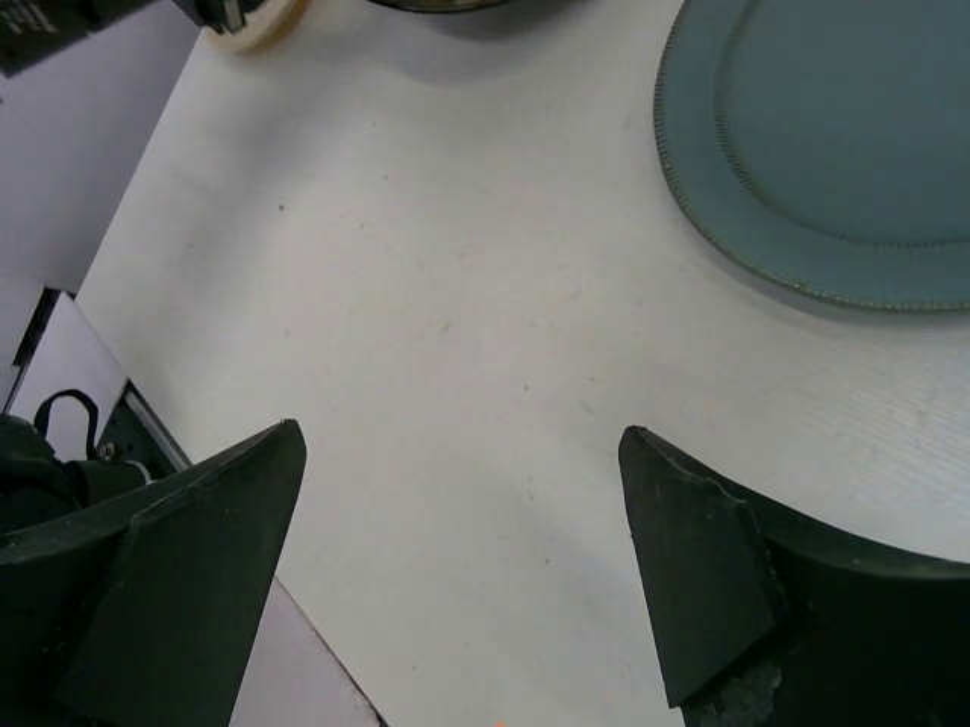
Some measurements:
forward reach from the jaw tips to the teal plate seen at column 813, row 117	0.16 m
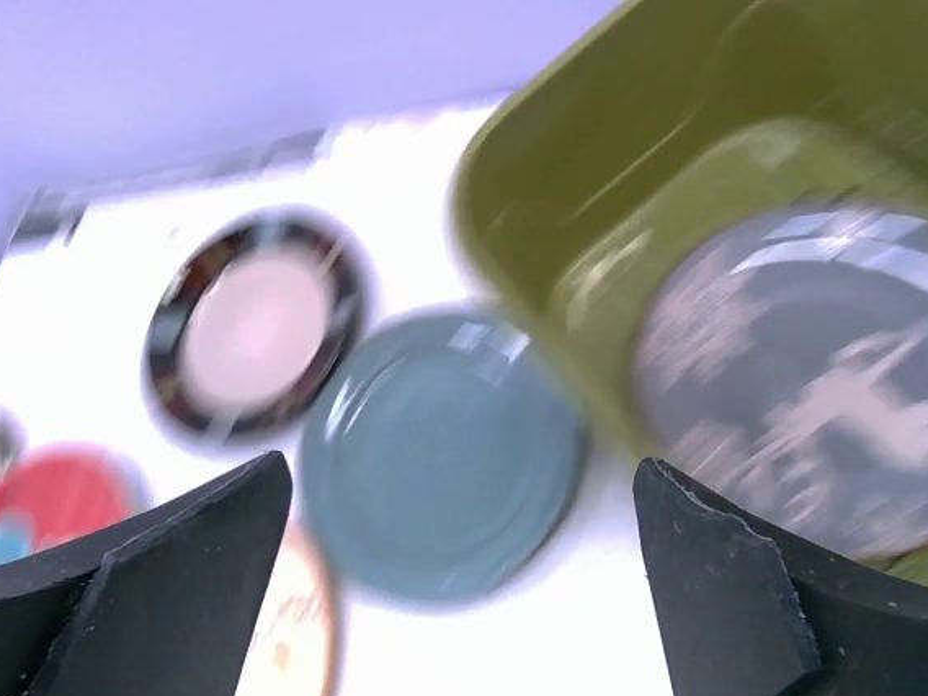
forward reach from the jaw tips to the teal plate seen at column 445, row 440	0.19 m
